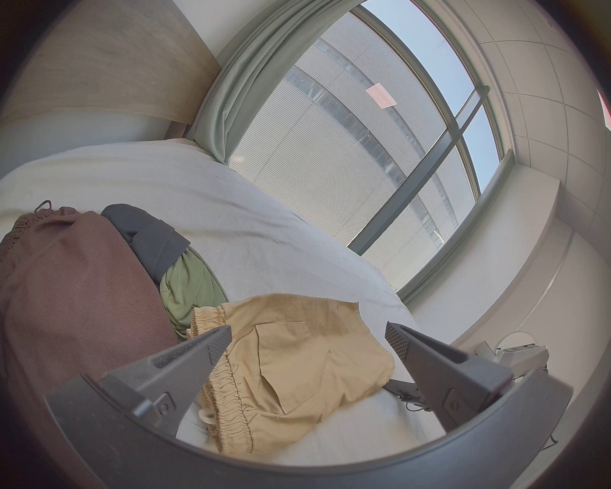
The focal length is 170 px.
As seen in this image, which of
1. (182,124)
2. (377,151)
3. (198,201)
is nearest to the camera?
(198,201)

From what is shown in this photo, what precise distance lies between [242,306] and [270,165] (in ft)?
3.647

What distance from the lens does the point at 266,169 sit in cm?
109.0

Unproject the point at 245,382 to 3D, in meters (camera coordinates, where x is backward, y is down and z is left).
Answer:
(-0.139, 0.148, 0.064)

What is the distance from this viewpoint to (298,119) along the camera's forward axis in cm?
95.1

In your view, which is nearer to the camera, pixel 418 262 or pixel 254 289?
pixel 254 289

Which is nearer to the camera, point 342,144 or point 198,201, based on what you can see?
point 198,201

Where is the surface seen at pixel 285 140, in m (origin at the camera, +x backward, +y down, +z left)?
(-1.011, -0.719, 0.134)

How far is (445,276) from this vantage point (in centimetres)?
157.9

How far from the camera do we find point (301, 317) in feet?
0.930

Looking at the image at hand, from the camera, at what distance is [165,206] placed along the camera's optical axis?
0.972ft

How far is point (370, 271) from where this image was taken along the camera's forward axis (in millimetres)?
1253

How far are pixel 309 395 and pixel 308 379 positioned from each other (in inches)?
0.91

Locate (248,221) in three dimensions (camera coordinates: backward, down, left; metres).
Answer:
(-0.527, -0.078, 0.188)

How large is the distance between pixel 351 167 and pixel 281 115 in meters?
0.654

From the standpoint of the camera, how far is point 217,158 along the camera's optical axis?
2.705ft

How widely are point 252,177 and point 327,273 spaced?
0.873 m

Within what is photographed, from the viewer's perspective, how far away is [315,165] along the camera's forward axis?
3.782 ft

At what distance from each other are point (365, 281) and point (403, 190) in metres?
0.967

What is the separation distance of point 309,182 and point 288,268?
0.923 meters

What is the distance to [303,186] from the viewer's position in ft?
4.010

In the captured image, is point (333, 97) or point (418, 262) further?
point (418, 262)

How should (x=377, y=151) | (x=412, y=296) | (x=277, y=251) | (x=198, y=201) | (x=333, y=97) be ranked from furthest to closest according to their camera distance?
1. (x=412, y=296)
2. (x=377, y=151)
3. (x=333, y=97)
4. (x=277, y=251)
5. (x=198, y=201)
